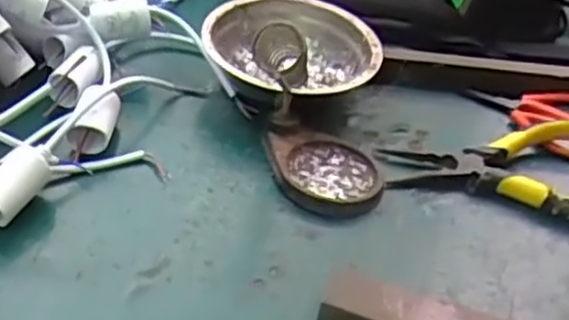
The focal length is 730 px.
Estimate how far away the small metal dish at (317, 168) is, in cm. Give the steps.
Endpoints: (264, 142), (383, 189)
Physical size ≈ 8.3 cm
Size in the image = sqrt((383 - 264)^2 + (189 - 142)^2) = 128 px
Distance from the camera = focal length * physical size / size in the image = 730 * 8.3 / 128 = 47.3 cm
